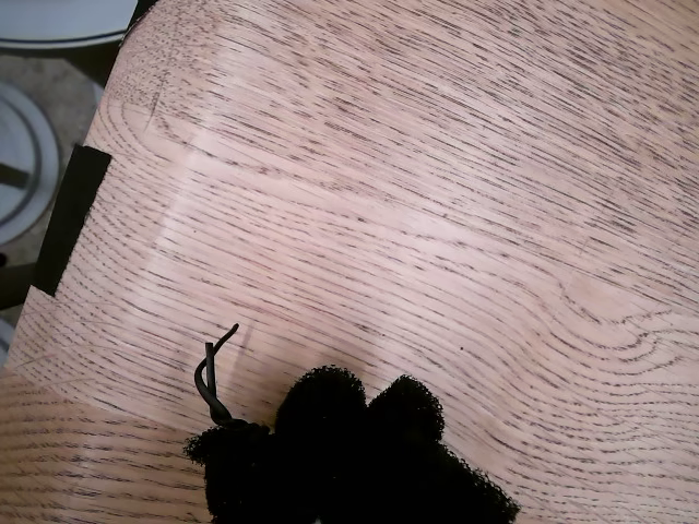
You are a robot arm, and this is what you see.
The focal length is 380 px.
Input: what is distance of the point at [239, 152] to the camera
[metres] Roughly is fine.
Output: 0.10
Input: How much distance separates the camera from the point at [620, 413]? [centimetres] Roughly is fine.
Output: 12
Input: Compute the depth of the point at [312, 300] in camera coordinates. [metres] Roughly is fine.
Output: 0.10
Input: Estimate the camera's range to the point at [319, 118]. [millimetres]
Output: 99
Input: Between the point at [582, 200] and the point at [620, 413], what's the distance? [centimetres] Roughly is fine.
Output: 7
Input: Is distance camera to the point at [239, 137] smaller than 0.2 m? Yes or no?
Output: yes
